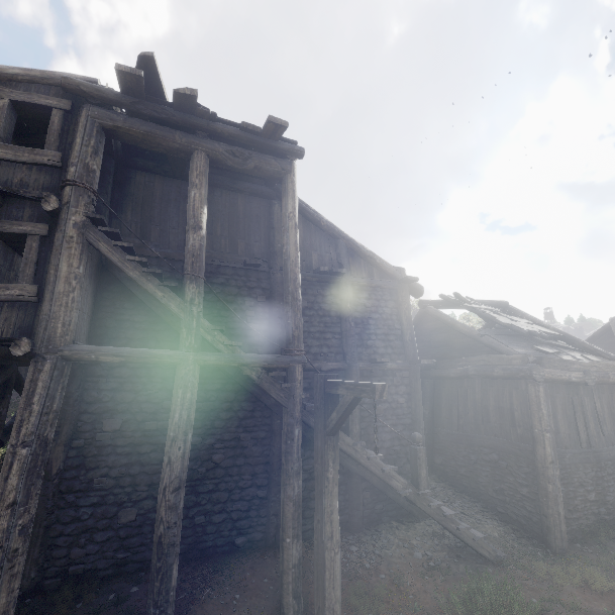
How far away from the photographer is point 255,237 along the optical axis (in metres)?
10.1

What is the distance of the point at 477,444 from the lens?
38.5 ft

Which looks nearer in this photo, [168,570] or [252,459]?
[168,570]

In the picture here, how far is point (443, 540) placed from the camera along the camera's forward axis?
906 centimetres

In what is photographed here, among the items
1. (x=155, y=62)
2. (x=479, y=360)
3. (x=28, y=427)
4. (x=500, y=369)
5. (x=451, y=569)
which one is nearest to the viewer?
(x=28, y=427)

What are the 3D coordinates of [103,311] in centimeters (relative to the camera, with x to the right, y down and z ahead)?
(-513, 10, 819)

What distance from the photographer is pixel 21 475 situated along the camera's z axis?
5.21 metres

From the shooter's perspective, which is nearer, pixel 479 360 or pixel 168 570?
pixel 168 570

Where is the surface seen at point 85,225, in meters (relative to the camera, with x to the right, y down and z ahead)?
(-4.41, -1.62, 6.47)

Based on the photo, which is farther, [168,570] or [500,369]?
[500,369]

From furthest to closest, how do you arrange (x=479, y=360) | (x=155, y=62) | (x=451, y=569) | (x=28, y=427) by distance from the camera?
1. (x=479, y=360)
2. (x=451, y=569)
3. (x=155, y=62)
4. (x=28, y=427)

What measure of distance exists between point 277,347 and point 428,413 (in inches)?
329

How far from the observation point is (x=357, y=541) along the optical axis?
8828 millimetres

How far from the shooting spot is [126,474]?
300 inches

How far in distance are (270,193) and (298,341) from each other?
215 inches

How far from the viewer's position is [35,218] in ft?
20.8

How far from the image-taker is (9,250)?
27.7 feet

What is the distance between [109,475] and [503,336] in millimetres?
13407

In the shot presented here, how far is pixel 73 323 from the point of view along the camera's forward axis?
6088 mm

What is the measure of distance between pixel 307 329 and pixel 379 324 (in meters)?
2.66

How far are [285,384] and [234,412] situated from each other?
8.11 ft

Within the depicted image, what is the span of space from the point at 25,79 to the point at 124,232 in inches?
137

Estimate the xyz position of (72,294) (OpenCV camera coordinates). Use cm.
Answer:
(-440, -24, 610)
